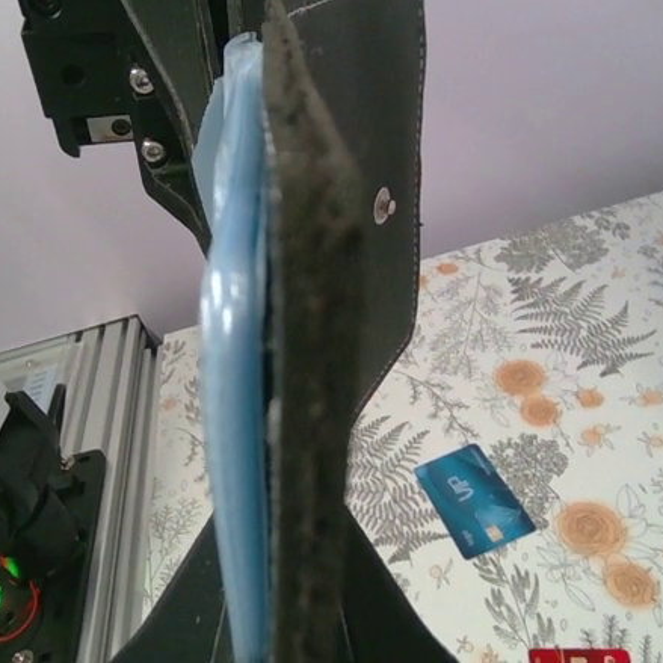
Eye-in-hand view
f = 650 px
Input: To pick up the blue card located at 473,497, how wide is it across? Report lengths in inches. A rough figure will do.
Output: about 2 inches
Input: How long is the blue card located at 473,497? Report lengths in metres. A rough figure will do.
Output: about 0.08 metres
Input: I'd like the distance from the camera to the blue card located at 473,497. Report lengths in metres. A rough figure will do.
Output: about 0.47 metres
